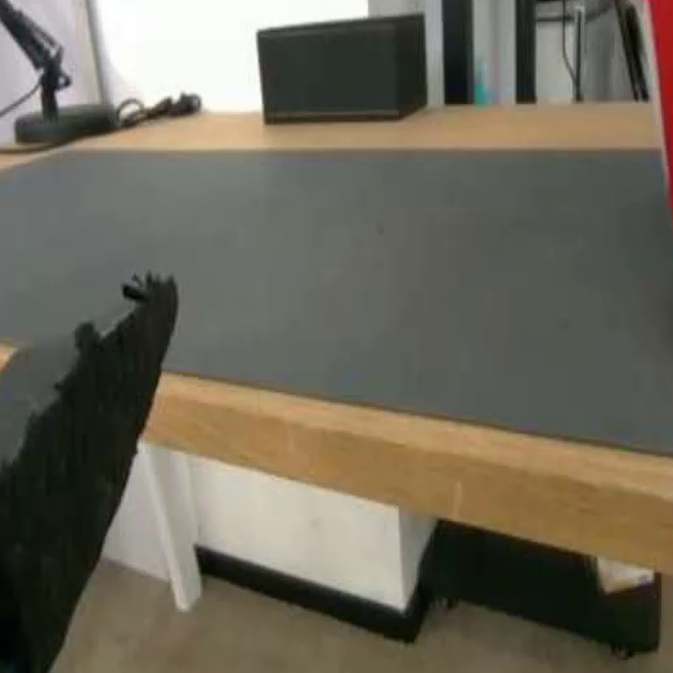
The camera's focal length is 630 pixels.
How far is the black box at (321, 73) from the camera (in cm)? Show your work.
True size: about 22.4 cm
Edge pixels: (260, 79), (424, 65)
Size in the image = sqrt((424 - 260)^2 + (79 - 65)^2) = 165 px
Depth = focal length * true size / size in the image = 630 * 22.4 / 165 = 85.5 cm
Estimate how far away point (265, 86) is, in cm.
87.0
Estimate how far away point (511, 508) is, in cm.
23.7
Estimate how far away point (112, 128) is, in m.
0.98
